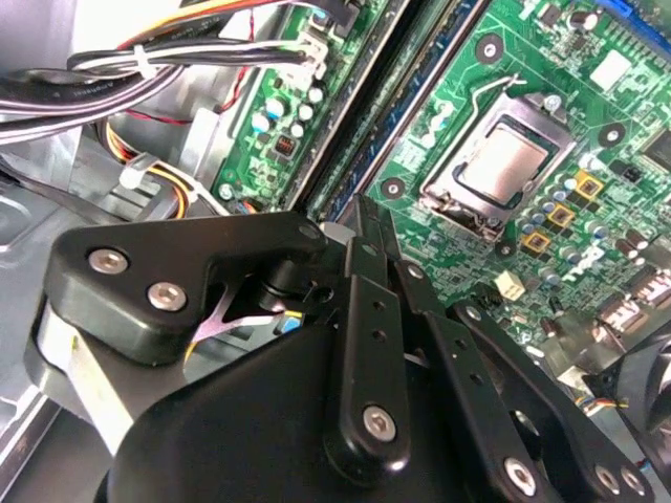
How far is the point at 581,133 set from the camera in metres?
0.195

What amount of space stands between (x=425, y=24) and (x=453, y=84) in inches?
1.13

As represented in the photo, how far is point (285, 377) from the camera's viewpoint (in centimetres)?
7.5

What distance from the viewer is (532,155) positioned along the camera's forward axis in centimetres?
19.5

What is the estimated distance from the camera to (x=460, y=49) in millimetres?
176

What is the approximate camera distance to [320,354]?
84 millimetres

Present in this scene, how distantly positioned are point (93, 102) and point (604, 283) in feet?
0.888

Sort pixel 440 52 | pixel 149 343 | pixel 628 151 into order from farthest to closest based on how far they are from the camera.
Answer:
pixel 628 151 > pixel 440 52 > pixel 149 343

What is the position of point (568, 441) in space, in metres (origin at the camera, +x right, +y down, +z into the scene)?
(0.050, 0.042, 0.088)

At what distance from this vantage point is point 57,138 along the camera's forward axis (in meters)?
0.156

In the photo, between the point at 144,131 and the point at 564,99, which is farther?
the point at 144,131

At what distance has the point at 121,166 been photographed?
0.193m

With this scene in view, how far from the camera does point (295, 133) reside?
186mm

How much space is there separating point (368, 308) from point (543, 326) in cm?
21.1

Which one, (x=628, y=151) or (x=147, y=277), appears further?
(x=628, y=151)

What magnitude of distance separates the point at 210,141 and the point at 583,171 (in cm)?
18.5

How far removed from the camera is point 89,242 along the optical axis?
0.251ft

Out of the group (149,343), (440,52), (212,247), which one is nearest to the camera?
(149,343)

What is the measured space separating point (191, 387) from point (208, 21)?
0.115 metres

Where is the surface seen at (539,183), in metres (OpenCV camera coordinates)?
(0.101, -0.032, 0.204)

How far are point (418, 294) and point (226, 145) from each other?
0.136 meters

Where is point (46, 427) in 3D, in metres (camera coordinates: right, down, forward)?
(-0.122, 0.076, 0.174)

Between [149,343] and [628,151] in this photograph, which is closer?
[149,343]
